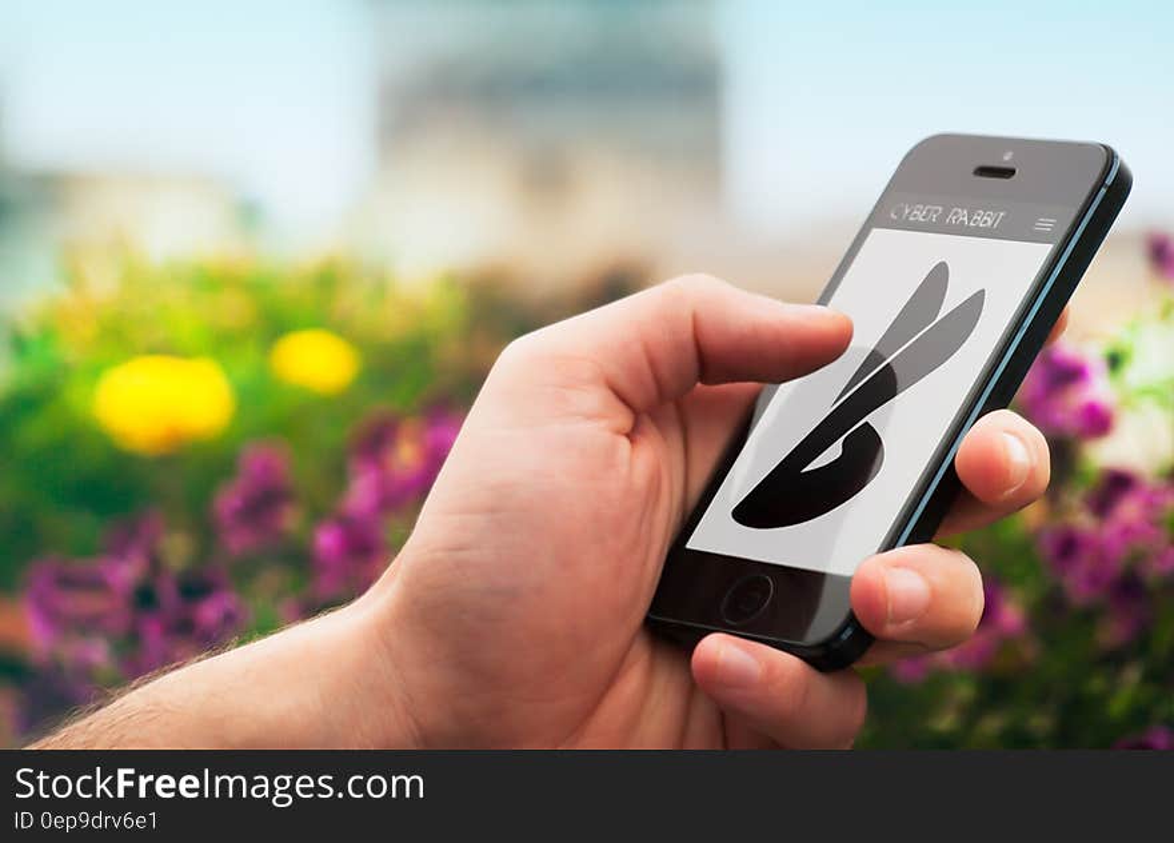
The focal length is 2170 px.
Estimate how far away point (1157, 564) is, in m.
0.487
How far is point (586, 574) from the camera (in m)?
0.396
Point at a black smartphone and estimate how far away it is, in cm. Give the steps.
Location: (889, 387)
Edge pixels: (693, 639), (1061, 143)
Span in the image = √((1061 − 693)² + (639 − 143)²) = 618 px
Actual span ≈ 11.6 cm
Distance from the camera = focal length × actual span / span in the image = 2170 × 11.6 / 618 = 40.7 cm
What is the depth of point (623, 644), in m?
0.406
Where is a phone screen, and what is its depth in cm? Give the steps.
Location: (881, 382)
Edge pixels: (758, 560), (1006, 206)
Span in the image = √((1006 − 758)² + (560 − 206)²) = 432 px
Actual span ≈ 8.2 cm
Distance from the camera = focal length × actual span / span in the image = 2170 × 8.2 / 432 = 41.2 cm
